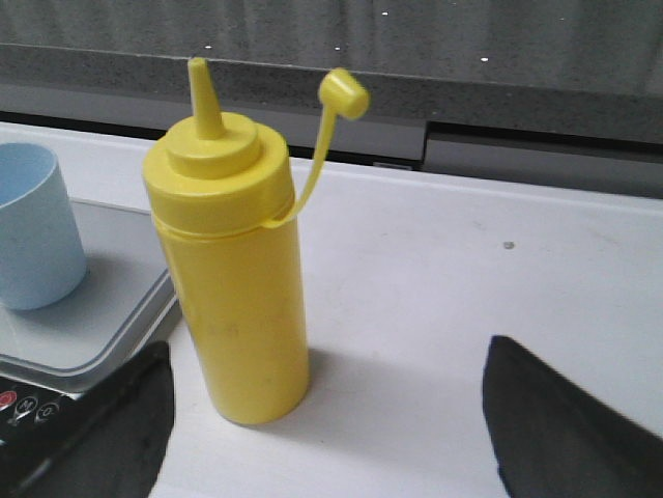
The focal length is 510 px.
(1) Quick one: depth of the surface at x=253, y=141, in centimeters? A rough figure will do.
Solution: Around 20 cm.
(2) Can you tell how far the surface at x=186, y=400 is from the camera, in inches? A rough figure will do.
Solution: I'd estimate 12 in.
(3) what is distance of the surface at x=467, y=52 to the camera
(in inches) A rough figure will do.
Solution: It's roughly 18 in from the lens.
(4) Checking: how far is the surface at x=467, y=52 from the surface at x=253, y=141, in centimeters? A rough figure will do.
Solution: About 33 cm apart.
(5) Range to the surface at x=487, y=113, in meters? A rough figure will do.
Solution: I'd say 0.43 m.
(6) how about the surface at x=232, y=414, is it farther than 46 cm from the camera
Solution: no
